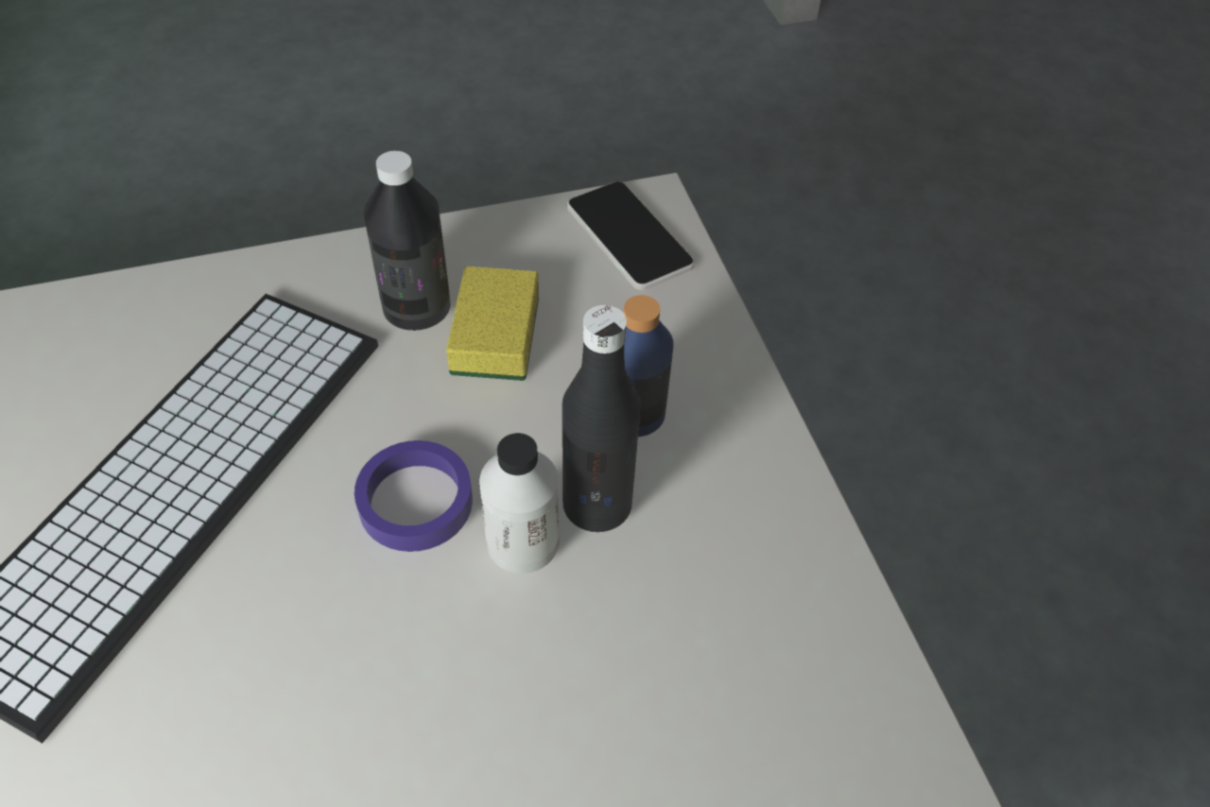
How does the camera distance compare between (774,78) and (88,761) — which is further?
(774,78)

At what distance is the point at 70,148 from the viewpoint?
227.5 centimetres

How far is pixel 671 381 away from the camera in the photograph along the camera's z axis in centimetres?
100.9

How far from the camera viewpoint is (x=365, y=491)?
2.936ft

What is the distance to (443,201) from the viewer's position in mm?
2205

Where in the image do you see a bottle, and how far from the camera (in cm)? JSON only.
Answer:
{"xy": [600, 427], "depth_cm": 79.3}

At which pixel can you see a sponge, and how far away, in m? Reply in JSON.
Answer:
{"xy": [493, 323], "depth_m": 1.000}

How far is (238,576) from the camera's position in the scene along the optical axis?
0.869 meters

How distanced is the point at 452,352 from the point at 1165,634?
4.146 ft

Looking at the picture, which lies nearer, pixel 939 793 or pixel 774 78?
pixel 939 793

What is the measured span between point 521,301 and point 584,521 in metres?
0.239

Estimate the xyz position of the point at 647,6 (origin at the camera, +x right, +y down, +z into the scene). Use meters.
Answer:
(0.105, -0.993, 2.674)

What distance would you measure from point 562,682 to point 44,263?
1.697 meters

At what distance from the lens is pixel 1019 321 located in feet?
6.695

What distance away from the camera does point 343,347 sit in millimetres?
1003

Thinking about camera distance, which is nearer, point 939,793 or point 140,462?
point 939,793

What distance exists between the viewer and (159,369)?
1000mm

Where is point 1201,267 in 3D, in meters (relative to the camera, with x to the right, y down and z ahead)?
(1.197, -0.272, 2.146)

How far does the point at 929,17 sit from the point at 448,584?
232.2 cm
